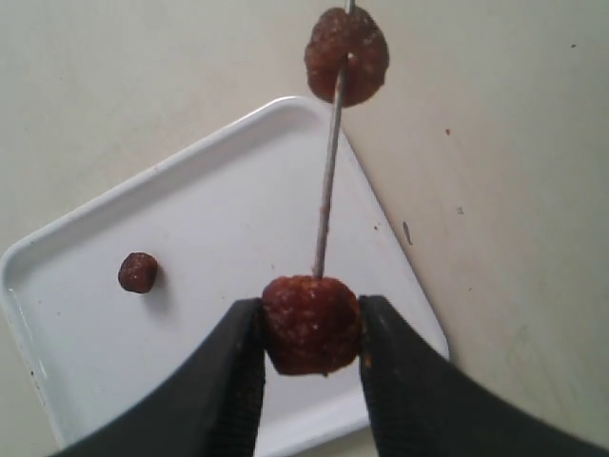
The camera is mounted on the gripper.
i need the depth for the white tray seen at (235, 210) 29.8 centimetres.
